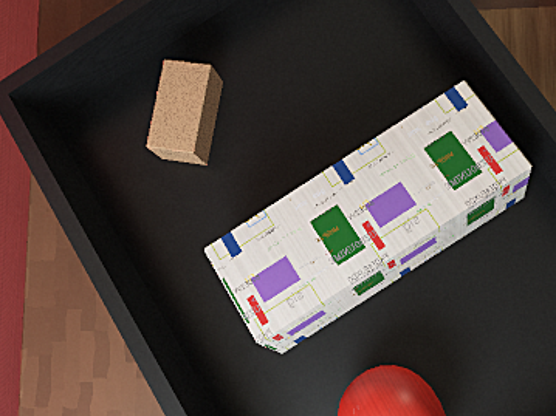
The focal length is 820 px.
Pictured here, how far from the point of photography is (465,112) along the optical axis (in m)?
0.504

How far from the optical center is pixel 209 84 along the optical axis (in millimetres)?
572

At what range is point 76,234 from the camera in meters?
0.529

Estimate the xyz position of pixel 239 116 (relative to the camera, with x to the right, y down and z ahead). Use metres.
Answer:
(-0.029, -0.068, 0.601)

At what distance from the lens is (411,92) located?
584 millimetres

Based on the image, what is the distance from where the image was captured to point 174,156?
587 mm

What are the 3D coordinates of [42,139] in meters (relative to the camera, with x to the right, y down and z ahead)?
(-0.164, -0.048, 0.566)

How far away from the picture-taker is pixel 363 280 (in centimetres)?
50.4

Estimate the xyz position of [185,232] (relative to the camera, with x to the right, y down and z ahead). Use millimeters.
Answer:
(-67, 18, 593)

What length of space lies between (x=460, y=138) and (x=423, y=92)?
92 mm

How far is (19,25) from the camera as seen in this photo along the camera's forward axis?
86.0 cm

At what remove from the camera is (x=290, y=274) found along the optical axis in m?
0.502

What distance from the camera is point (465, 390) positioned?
1.795 feet
